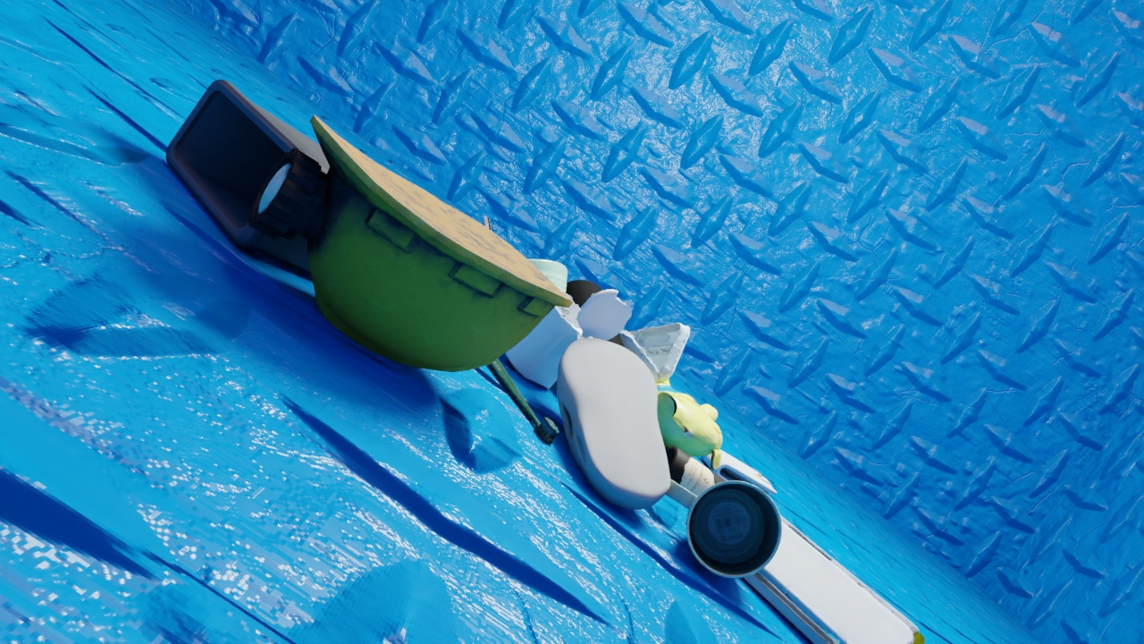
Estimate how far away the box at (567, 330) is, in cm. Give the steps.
Edge pixels: (517, 372), (618, 292)
Real size parallel to the image plane ≈ 15.4 cm
Size in pixels = √((618 - 517)² + (372 - 292)²) = 129 px
Focal length ≈ 820 px
Distance from the camera = focal length × real size / size in pixels = 820 × 15.4 / 129 = 97.9 cm
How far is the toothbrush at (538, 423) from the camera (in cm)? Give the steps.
Edge pixels: (488, 365), (554, 440)
Real size parallel to the image plane ≈ 10.4 cm
Size in pixels = √((554 - 488)² + (440 - 365)²) = 100 px
Distance from the camera = focal length × real size / size in pixels = 820 × 10.4 / 100 = 85.3 cm
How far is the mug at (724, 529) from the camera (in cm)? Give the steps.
Edge pixels: (672, 481), (772, 557)
Real size parallel to the image plane ≈ 11.7 cm
Size in pixels = √((772 - 672)² + (557 - 481)²) = 126 px
Distance from the camera = focal length × real size / size in pixels = 820 × 11.7 / 126 = 76.1 cm
